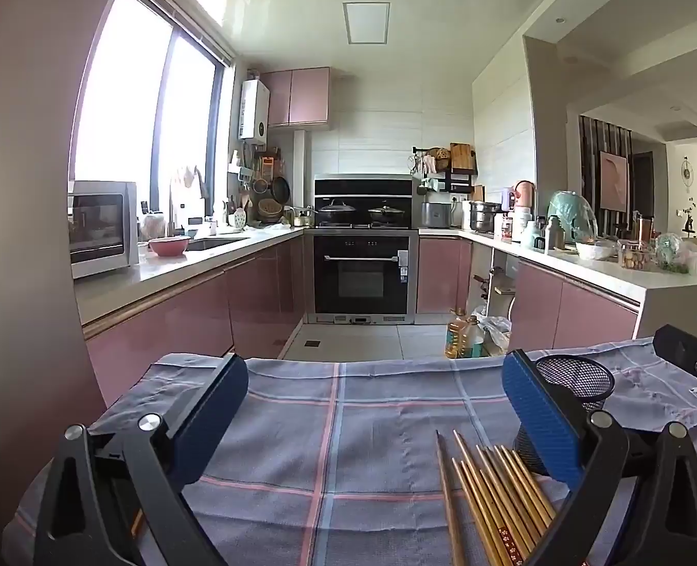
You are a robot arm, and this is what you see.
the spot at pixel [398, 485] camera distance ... 0.24 m.
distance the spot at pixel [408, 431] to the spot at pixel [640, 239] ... 1.31 m.
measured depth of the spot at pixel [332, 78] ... 2.65 m.
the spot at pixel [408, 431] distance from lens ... 0.32 m.
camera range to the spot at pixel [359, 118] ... 2.78 m.
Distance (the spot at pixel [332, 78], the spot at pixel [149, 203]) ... 2.15 m.
